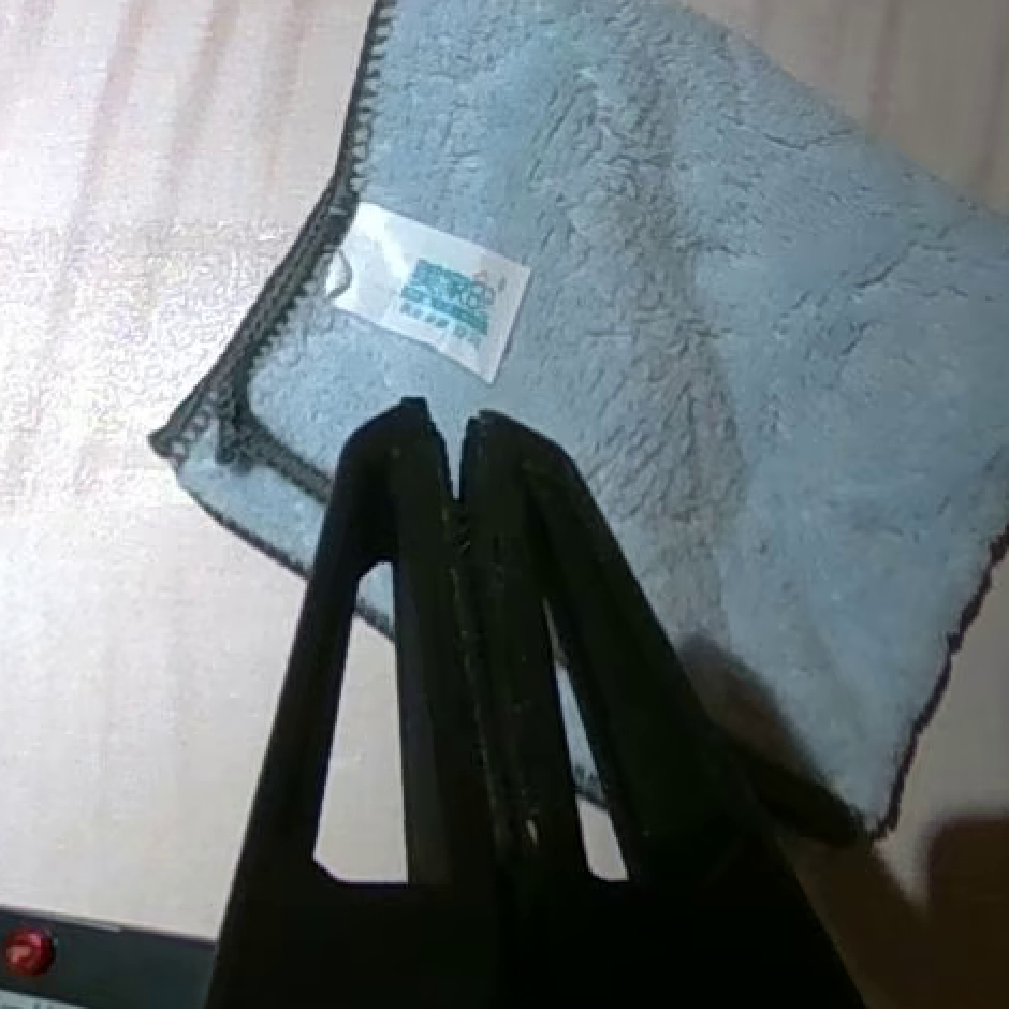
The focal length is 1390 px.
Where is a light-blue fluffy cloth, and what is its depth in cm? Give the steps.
Location: (812, 357)
Edges: (321, 200), (995, 542)
Span in the image = sqrt((995 - 321)**2 + (542 - 200)**2) = 756 px
Actual span ~ 13.1 cm
Distance from the camera = focal length * actual span / span in the image = 1390 * 13.1 / 756 = 24.1 cm
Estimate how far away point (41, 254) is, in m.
0.293
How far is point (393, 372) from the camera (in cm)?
24.7
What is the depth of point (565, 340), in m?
0.239
